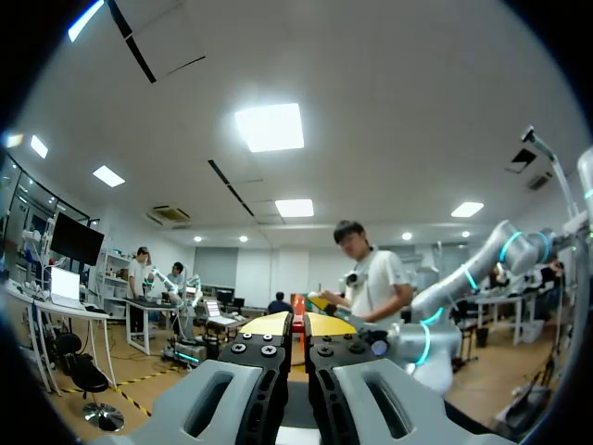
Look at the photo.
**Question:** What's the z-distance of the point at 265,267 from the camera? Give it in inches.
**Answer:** around 210.9 inches

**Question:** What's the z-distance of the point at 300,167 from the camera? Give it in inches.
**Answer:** around 93.4 inches

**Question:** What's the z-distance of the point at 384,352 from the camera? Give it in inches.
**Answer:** around 12.0 inches

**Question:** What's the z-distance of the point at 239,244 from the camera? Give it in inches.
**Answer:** around 206.8 inches

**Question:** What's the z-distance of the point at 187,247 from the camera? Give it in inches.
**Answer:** around 219.7 inches

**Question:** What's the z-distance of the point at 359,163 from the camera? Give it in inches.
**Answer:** around 89.0 inches

